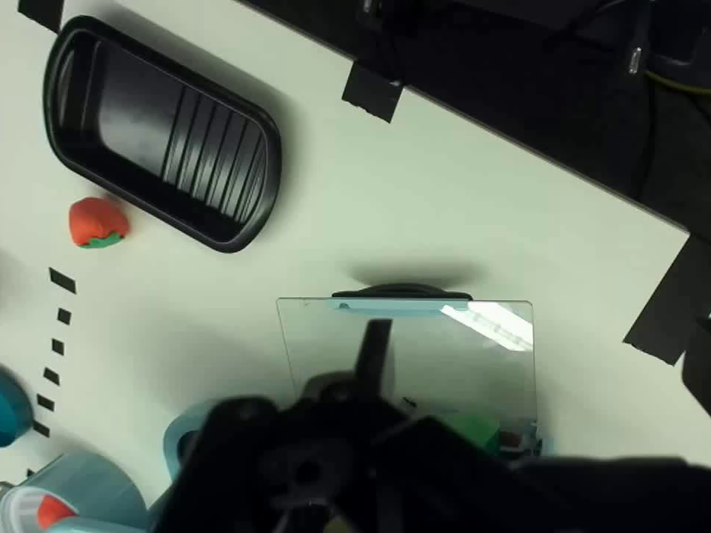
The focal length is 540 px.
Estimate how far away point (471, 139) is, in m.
0.472
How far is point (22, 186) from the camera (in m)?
0.623
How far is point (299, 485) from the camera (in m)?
0.114
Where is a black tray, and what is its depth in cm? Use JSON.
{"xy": [164, 138], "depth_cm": 54.8}
